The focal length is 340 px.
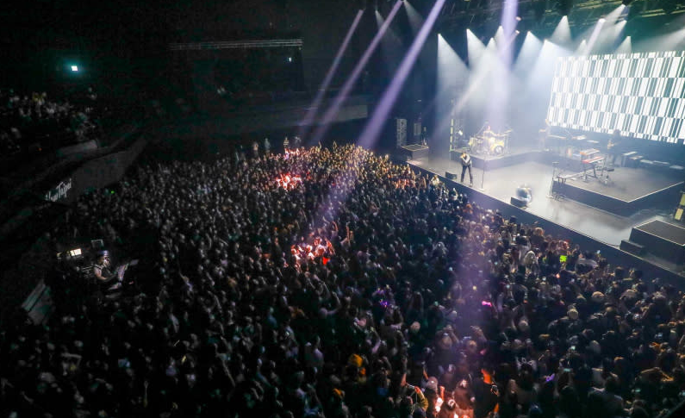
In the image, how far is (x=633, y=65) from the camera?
13182 millimetres

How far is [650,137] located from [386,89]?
12051mm

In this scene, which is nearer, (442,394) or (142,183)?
(442,394)

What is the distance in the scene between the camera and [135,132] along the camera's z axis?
46.2ft

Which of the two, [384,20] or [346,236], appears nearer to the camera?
[346,236]

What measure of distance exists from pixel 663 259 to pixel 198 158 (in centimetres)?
1731

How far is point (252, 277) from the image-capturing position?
6191 millimetres

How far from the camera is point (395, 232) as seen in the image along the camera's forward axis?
7.54 meters

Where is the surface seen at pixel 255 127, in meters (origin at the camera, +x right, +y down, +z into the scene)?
(-4.36, -4.10, 17.12)

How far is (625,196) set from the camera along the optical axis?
431 inches

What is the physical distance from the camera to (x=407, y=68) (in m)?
18.7

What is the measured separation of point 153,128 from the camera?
15046mm

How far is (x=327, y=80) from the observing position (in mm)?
20551

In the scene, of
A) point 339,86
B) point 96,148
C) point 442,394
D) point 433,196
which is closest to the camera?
point 442,394

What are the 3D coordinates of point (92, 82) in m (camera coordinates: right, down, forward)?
(-11.86, -6.01, 16.21)

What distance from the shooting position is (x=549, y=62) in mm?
17457

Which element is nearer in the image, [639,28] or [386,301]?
[386,301]

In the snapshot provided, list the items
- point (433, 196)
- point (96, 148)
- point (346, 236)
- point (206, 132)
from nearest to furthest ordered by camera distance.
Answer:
1. point (346, 236)
2. point (433, 196)
3. point (96, 148)
4. point (206, 132)

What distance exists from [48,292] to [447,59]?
60.6 feet

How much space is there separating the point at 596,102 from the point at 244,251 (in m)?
16.3

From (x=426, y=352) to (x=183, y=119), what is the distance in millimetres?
15140

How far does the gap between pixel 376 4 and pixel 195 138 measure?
1055cm

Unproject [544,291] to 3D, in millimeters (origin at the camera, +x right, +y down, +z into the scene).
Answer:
(3290, 1350, 5570)
